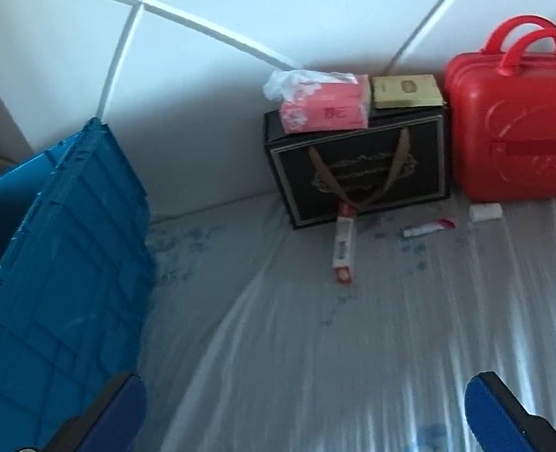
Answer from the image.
Give the depth of the red case near <535, 128> relative to the camera. Use cm. A rough figure will do. Leave out the unit.
Answer:
46
camera to the small white bottle near <485, 213> distance pls
Use cm. A rough figure will do. Leave out the unit.
Answer:
55
what depth is the black gift bag near <359, 172> at
Use cm. A rough figure will do. Leave out the unit.
Answer:
59
What's the range from the camera to the surface at <153, 46>? Use cm. A rough figure will do. Leave out the unit.
Answer:
58
distance from camera to the surface at <320, 293>? Use cm. A rough figure will do. Leave out the unit.
Answer:
56
Find the distance between the red-and-white box near <345, 252> and the small tube near <428, 228>. Use cm. A rough figure will do. Leave out the unit.
Answer:
15
The surface at <450, 444> from the gold box near <406, 91>, distance? Use cm. A rough figure will do. Leave out the unit.
Answer:
49
The surface at <385, 366> from the surface at <285, 276>, distance? Use cm. A rough figure will do. Leave out the unit.
Answer:
22
